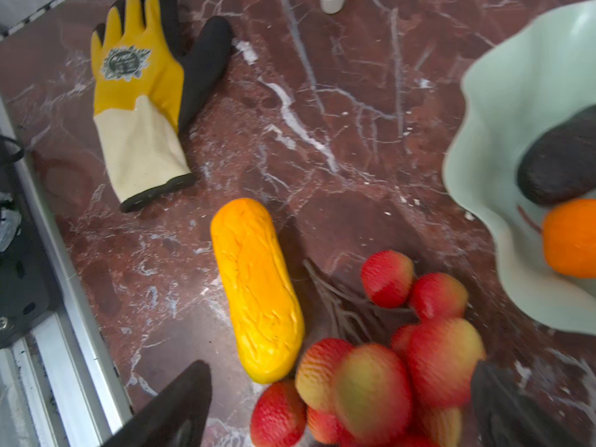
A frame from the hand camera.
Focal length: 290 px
**Question:** If this image were a map with north pointing up, which of the red fruit at [387, 270] or the dark avocado would lie further north?
**Answer:** The dark avocado.

**Question:** Where, right or left, would the dark avocado be in a left-right mirrored copy of the picture?
**Answer:** Left.

**Question:** A person facing toward the camera: which side of the dark avocado is the red fruit at [387, 270] on for them, right or left?
**Answer:** Right.

